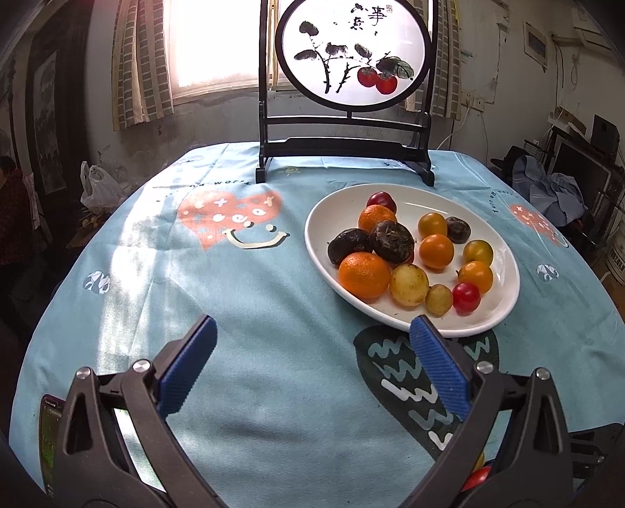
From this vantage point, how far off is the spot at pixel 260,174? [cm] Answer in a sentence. The distance between the lens and the spot at pixel 260,174 is 42.0cm.
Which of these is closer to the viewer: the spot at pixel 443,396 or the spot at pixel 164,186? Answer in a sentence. Of the spot at pixel 443,396 and the spot at pixel 164,186, the one in front from the camera's view is the spot at pixel 443,396.
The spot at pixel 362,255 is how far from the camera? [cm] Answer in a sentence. The image puts the spot at pixel 362,255 at a depth of 20.1cm.
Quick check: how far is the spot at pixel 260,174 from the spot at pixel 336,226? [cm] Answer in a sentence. The spot at pixel 260,174 and the spot at pixel 336,226 sit about 21.0cm from each other.
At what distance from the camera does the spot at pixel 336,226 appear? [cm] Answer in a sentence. The z-distance from the camera to the spot at pixel 336,226 is 29.0cm.
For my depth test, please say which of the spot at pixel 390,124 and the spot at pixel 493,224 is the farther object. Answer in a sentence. Of the pair the spot at pixel 390,124 and the spot at pixel 493,224, the one farther out is the spot at pixel 390,124.
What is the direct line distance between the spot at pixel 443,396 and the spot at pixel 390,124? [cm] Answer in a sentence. The spot at pixel 443,396 and the spot at pixel 390,124 are 49.7cm apart.
